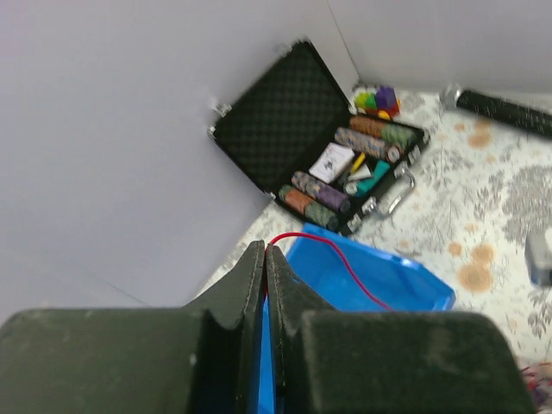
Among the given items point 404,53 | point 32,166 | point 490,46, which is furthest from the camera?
point 404,53

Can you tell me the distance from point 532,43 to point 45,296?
97.2cm

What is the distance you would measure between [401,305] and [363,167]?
29.6 centimetres

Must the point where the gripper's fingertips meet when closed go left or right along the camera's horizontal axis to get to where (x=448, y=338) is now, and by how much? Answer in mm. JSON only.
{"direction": "right", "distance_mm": 19}

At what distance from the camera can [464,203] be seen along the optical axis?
57.7cm

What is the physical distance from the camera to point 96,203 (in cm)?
60.5

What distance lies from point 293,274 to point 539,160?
634 mm

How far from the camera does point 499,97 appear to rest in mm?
621

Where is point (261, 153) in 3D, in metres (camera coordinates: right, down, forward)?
(-0.017, -0.128, 0.758)

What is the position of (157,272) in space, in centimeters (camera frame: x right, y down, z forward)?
(-23.9, 13.4, 72.1)

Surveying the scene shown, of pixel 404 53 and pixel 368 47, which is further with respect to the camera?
pixel 368 47

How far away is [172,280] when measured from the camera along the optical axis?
748 mm

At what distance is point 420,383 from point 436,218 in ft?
2.04

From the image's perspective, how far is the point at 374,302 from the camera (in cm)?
55.8

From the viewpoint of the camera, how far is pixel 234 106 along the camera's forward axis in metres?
0.70

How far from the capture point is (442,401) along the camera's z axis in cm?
2.9

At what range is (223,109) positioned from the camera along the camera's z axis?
69.9cm

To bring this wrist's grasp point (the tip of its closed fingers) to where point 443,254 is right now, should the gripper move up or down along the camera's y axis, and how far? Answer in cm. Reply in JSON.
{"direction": "down", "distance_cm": 5.3}

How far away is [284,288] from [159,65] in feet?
2.04

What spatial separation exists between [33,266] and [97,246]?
0.10 metres

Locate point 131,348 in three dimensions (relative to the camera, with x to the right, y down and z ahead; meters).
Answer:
(-0.013, 0.013, 0.031)

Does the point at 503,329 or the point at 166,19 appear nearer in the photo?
the point at 503,329

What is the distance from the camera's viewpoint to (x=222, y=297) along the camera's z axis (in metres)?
0.09

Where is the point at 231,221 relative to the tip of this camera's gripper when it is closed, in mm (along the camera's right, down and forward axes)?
(-88, 8, 654)

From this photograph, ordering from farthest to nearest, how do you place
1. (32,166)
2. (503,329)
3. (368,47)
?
(368,47) → (32,166) → (503,329)

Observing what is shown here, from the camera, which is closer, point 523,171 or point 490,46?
point 523,171

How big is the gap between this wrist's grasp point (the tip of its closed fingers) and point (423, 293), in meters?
0.43
